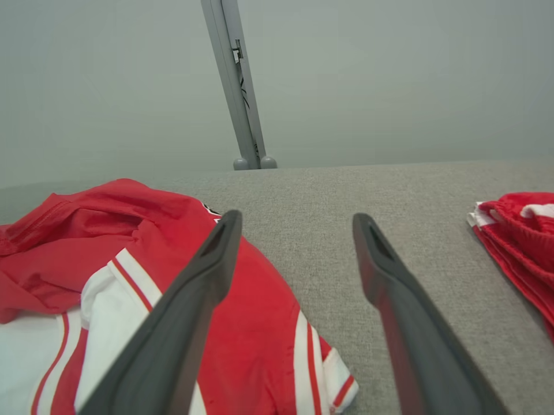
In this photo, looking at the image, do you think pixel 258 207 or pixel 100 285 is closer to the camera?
pixel 100 285

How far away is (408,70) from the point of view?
0.523m

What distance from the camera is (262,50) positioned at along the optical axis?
1.821 ft

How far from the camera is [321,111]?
23.93 inches

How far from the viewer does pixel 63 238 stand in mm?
284

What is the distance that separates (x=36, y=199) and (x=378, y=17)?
0.638 m

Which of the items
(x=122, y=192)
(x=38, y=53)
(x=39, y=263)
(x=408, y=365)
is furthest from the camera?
(x=38, y=53)

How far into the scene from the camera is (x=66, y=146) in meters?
0.784

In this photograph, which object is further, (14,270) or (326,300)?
(14,270)

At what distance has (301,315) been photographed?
7.08 inches

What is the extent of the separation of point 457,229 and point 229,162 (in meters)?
0.580

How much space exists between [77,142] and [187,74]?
384 millimetres

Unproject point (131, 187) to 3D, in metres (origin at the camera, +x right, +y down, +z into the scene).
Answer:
(-0.151, -0.021, 0.306)

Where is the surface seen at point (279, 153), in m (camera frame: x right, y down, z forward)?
(0.005, -0.133, 0.694)

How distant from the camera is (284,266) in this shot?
24.1 cm

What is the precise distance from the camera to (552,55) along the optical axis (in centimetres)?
45.5

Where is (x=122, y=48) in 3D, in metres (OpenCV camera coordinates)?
(-0.322, -0.332, 0.601)

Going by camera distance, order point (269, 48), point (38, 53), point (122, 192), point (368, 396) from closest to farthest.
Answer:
1. point (368, 396)
2. point (122, 192)
3. point (269, 48)
4. point (38, 53)

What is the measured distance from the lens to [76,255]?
235mm

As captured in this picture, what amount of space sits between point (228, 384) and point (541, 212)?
9.63 inches

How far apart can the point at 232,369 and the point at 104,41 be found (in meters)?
0.703

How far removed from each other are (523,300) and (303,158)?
1.801 feet

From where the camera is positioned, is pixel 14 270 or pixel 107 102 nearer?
pixel 14 270
